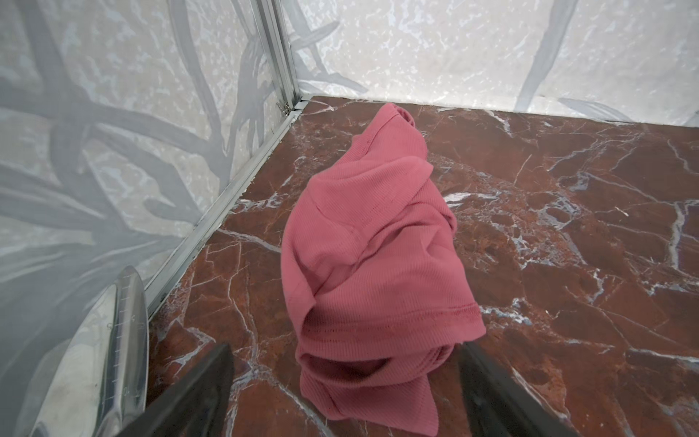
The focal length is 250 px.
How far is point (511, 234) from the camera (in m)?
0.234
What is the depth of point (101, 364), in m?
0.179
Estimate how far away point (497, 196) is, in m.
0.262
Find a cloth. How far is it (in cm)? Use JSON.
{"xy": [370, 246], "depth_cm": 18.9}
